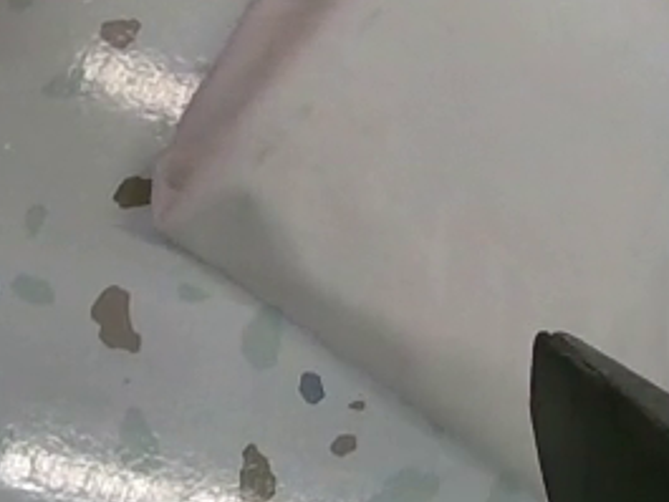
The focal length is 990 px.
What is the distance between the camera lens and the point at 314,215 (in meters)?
0.269

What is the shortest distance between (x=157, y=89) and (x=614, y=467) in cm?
19.0

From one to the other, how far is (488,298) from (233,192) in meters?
0.081

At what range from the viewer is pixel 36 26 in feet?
0.848

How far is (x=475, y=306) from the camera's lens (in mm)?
286

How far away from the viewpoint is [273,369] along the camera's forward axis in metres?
0.289

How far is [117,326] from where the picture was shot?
0.272m

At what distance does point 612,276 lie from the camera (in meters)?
0.300

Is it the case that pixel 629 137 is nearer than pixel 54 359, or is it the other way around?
pixel 54 359

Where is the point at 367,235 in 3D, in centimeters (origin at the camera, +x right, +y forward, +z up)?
(0.9, 27.5, 0.5)

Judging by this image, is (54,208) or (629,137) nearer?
(54,208)

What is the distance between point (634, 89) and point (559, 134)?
0.099 ft

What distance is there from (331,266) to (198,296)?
1.62 inches

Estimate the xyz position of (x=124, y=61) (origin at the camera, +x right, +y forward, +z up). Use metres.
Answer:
(-0.058, 0.268, 0.052)

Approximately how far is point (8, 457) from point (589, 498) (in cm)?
18.6

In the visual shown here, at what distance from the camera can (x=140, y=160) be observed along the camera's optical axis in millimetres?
271

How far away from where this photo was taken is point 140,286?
274mm

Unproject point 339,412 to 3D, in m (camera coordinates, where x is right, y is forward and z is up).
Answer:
(0.001, 0.297, -0.048)

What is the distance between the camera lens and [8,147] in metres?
0.258

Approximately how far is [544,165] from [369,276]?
6.4cm
